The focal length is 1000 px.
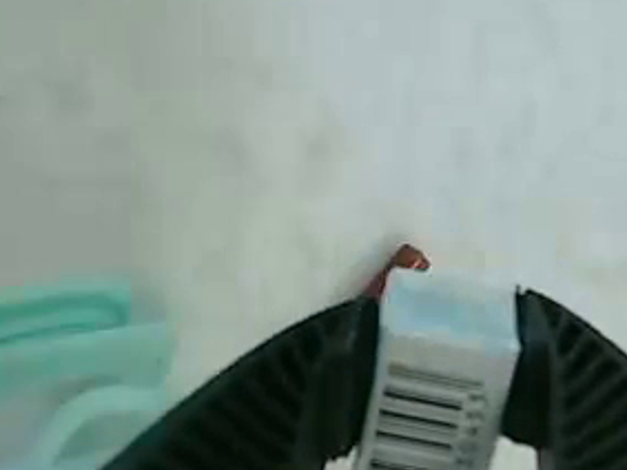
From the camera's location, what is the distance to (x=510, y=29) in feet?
0.792

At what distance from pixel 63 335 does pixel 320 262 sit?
71 millimetres

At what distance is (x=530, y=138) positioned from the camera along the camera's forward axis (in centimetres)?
24.4

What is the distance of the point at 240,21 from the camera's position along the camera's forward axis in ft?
0.844

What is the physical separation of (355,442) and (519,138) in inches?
5.42

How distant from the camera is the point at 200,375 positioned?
0.892ft

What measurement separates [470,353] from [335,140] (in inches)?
5.55

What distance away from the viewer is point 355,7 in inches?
9.83

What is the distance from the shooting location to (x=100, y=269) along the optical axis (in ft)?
0.904

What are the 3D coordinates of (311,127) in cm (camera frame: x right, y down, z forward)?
(-0.1, -2.7, 25.7)

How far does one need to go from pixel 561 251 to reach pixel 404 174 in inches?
1.75

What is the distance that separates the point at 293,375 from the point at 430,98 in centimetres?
14.4

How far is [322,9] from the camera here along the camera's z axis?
252mm

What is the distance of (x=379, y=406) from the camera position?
12.5 cm

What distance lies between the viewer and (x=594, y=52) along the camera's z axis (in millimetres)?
237

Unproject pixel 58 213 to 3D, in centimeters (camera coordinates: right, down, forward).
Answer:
(-6.6, -0.6, 27.6)

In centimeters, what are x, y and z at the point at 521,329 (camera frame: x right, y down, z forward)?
(2.6, 1.2, 12.4)

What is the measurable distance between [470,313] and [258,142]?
0.470 feet
